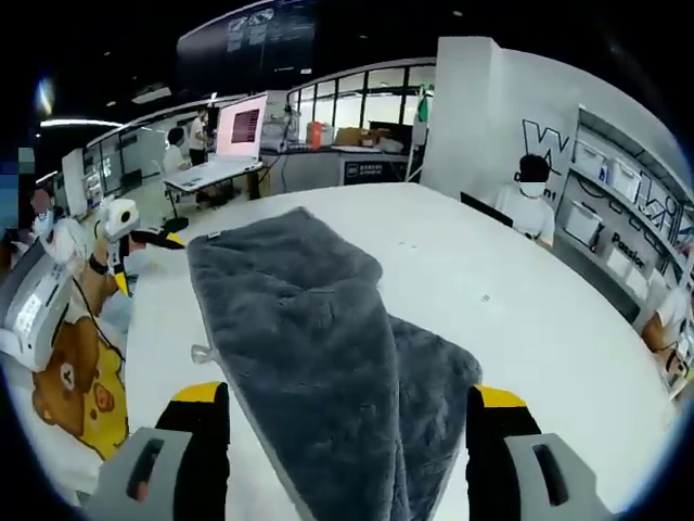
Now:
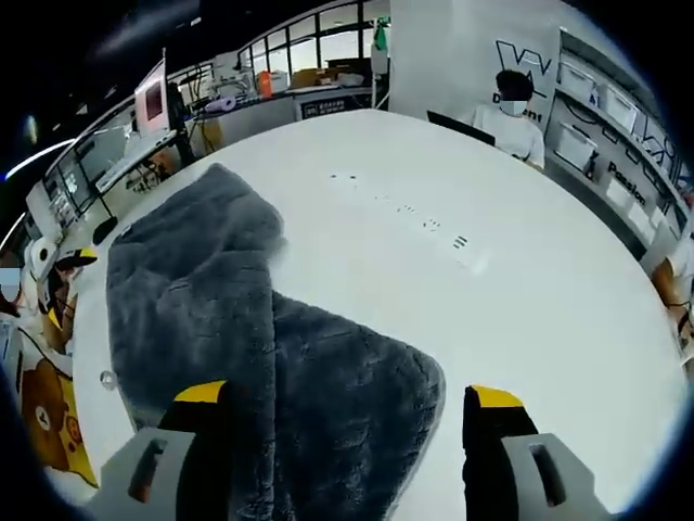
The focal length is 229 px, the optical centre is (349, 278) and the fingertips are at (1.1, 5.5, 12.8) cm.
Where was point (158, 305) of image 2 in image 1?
[288, 303]
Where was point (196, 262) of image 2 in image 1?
[314, 281]
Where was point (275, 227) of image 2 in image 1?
[378, 269]
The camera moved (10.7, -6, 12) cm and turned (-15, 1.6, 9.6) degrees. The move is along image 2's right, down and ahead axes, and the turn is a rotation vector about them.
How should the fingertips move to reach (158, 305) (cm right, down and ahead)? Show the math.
In image 1: (288, 303)
Lens distortion: too large to triangulate
Depth by eye ≈ 19.1 cm
Right of the camera ≈ -21.5 cm
Down from the camera ≈ 3.1 cm
Offset = (right, down, depth) − fingertips = (-21.5, 3.1, 19.1) − (1.1, 5.5, 12.8) = (-22.6, -2.4, 6.3) cm
Between the fingers? no
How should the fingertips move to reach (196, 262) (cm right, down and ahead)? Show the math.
In image 1: (314, 281)
Lens distortion: too large to triangulate
Depth by eye ≈ 23.0 cm
Right of the camera ≈ -18.2 cm
Down from the camera ≈ -1.9 cm
Offset = (right, down, depth) − fingertips = (-18.2, -1.9, 23.0) − (1.1, 5.5, 12.8) = (-19.3, -7.4, 10.2) cm
Between the fingers? no
